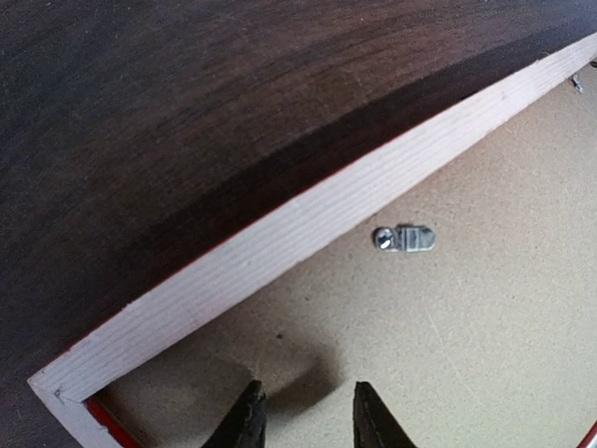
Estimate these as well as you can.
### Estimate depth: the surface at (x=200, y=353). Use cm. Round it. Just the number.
9

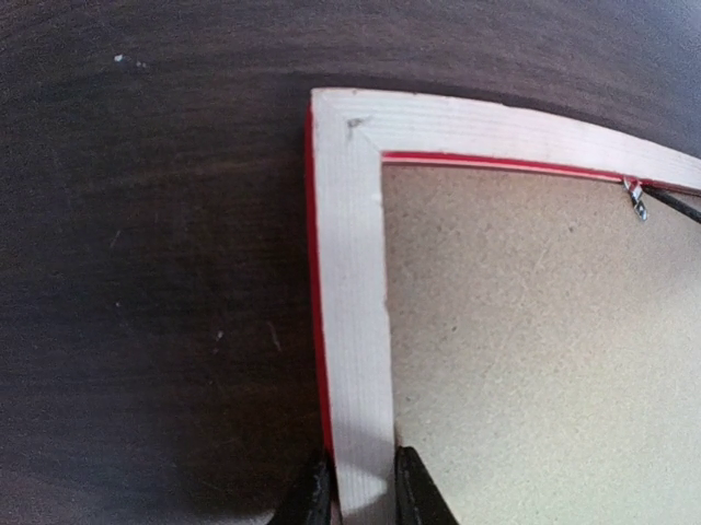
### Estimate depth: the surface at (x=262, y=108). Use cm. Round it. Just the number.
9

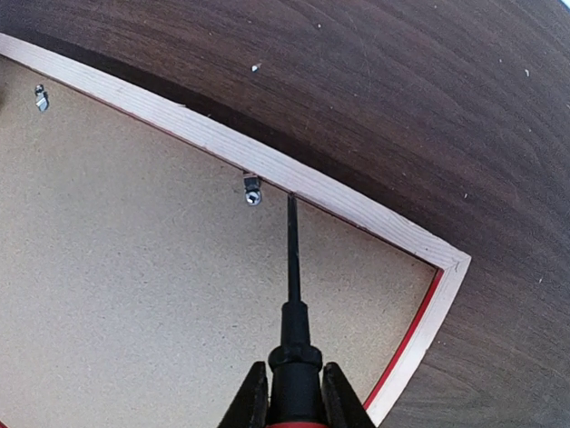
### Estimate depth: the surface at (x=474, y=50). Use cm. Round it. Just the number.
18

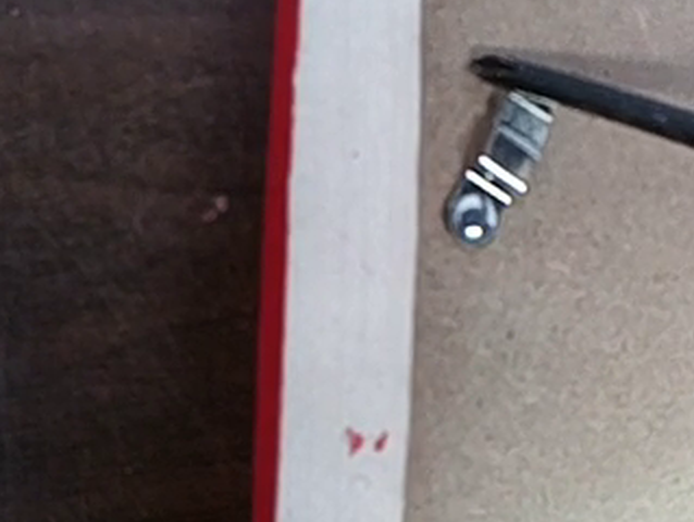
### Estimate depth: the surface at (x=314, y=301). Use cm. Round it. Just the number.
8

